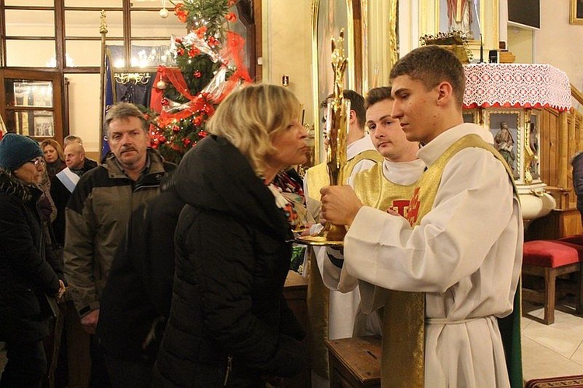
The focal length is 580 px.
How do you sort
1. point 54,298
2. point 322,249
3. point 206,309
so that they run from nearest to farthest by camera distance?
point 206,309 < point 322,249 < point 54,298

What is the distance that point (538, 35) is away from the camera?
10.5 meters

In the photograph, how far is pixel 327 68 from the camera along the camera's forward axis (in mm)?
6055

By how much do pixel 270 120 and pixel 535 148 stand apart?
12.4ft

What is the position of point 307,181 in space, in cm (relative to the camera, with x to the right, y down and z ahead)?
(9, -7, 343)

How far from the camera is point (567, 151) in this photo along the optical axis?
7246mm

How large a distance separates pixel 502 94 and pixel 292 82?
4.94m

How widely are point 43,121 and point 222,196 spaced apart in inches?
358

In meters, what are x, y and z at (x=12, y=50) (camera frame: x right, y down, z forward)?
(-4.84, -2.49, 10.02)

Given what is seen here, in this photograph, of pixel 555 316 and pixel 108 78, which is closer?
pixel 555 316

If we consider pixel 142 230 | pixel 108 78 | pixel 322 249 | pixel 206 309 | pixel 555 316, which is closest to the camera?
pixel 206 309

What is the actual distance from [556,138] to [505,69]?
13.5 ft

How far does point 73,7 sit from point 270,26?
388cm

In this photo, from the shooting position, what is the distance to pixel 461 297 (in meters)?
1.64

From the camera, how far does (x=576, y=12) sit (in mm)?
10523

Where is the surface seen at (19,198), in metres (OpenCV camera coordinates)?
(-1.38, 0.02, 2.91)

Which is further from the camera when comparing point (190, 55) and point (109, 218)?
point (190, 55)

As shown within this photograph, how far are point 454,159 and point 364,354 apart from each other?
44.0 inches

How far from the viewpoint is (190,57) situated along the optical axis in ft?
17.2

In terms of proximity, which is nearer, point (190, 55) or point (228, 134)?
point (228, 134)

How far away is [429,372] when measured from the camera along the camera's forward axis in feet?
5.70

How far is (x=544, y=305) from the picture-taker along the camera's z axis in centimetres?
461

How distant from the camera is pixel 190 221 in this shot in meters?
1.56
